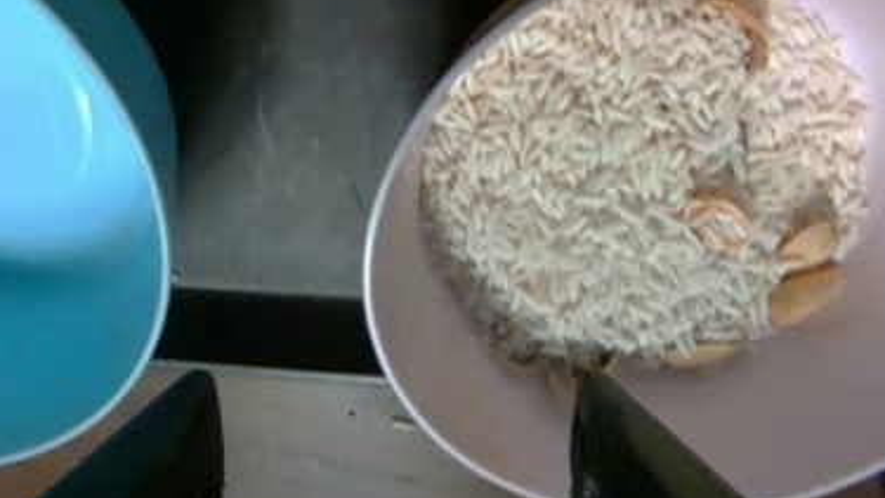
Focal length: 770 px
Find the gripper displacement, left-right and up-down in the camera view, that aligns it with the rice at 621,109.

Right: 4.7 centimeters, up: 1.5 centimeters.

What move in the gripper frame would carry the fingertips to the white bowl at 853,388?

Right: 9.6 centimeters, down: 3.7 centimeters, forward: 5.2 centimeters.

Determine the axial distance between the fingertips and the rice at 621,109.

~7.5 centimeters.

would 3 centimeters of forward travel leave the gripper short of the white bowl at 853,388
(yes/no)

Yes.

